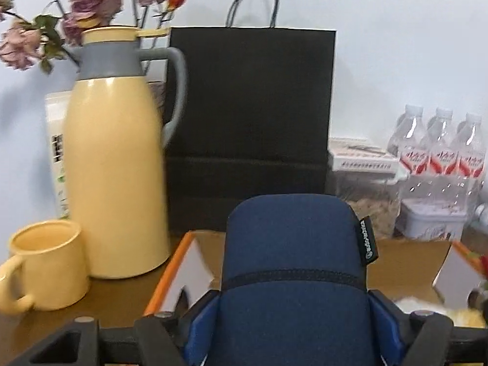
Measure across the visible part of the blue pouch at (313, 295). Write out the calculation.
Real size ≈ 5.8 cm
Endpoints: (218, 298), (368, 294)
Size in pixels = √((368 - 218)² + (298 - 294)²) = 150 px
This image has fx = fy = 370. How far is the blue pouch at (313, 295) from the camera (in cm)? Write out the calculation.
Distance from the camera = focal length · real size / size in pixels = 370 · 5.8 / 150 = 14.3 cm
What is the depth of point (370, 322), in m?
0.13
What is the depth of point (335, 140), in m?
0.62
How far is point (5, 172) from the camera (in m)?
0.62
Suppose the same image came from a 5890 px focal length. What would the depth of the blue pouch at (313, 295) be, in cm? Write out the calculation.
Distance from the camera = focal length · real size / size in pixels = 5890 · 5.8 / 150 = 227.7 cm
